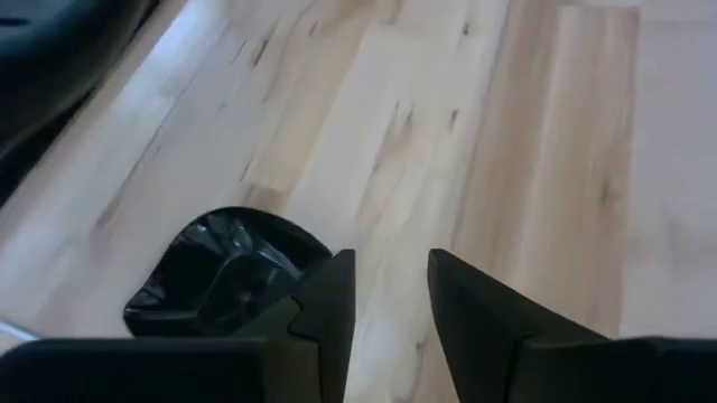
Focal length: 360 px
How far are you from the squarish plate at pixel (219, 274)? Measure from the fingertips. 13 centimeters
